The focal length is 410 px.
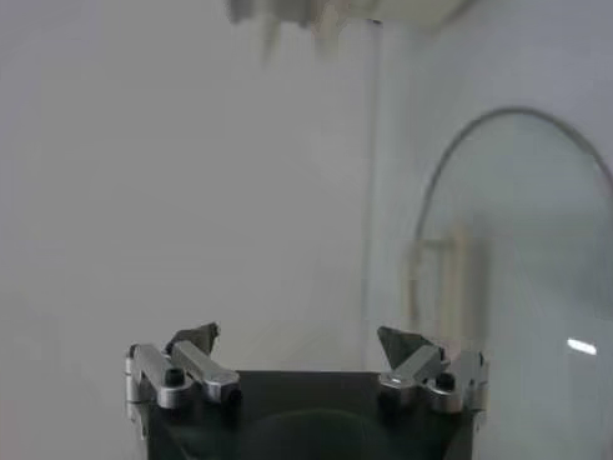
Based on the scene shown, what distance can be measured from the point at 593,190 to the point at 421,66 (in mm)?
300

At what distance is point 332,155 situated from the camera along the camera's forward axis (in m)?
0.687

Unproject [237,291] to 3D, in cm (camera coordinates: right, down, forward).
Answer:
(-11.5, 10.3, 67.9)

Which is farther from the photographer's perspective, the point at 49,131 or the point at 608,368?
the point at 49,131

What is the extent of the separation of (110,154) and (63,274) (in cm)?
21.5

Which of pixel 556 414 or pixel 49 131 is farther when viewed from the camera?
pixel 49 131

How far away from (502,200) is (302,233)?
388 mm

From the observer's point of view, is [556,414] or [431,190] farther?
[431,190]

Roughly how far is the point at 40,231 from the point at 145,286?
198mm

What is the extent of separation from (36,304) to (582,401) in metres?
0.738

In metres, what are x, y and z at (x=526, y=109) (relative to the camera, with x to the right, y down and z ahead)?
(0.159, -0.088, 0.307)

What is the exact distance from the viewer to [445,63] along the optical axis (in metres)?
0.434

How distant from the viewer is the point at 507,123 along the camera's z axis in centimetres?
32.8

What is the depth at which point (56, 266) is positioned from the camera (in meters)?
0.658

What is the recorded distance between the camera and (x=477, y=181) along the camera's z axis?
37.0 centimetres

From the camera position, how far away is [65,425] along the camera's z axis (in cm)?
66.4

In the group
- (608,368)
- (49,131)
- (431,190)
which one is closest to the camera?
(608,368)

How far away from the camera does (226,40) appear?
670 millimetres

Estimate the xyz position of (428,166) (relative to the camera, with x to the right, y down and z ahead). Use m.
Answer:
(0.137, -0.071, 0.469)

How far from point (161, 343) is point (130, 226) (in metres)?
0.200

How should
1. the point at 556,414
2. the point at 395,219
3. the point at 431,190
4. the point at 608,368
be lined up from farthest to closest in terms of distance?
the point at 395,219
the point at 431,190
the point at 556,414
the point at 608,368

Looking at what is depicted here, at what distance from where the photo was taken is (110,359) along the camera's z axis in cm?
66.7

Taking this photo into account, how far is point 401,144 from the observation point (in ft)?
1.821
